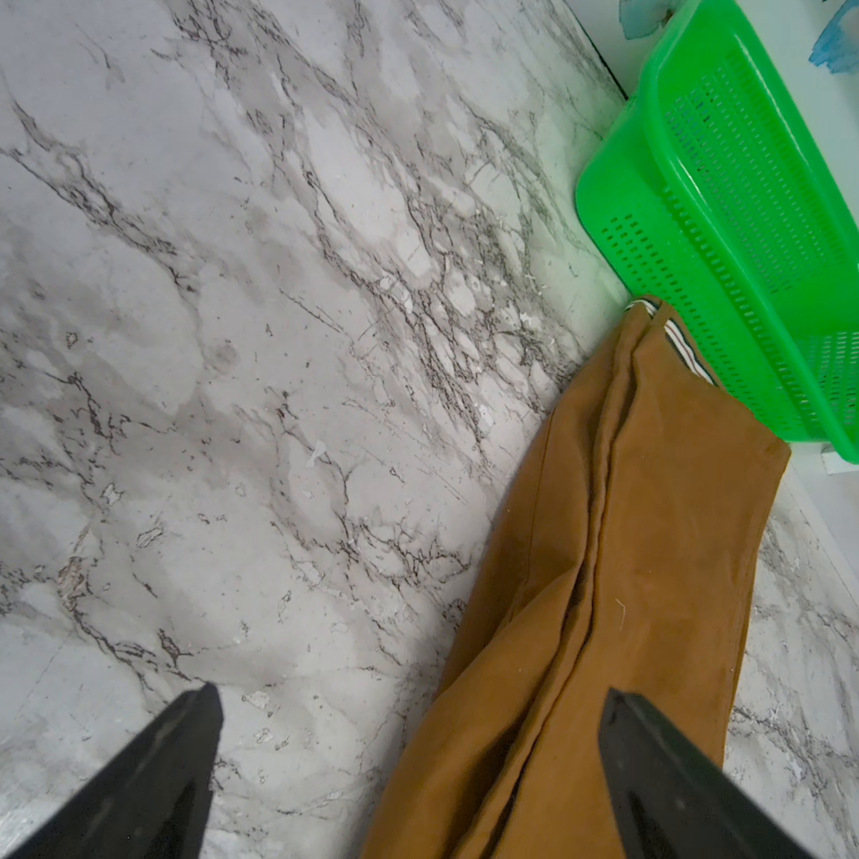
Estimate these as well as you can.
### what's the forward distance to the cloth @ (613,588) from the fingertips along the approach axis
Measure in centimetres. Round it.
16 cm

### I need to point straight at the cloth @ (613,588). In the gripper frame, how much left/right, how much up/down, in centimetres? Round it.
right 13 cm / down 12 cm

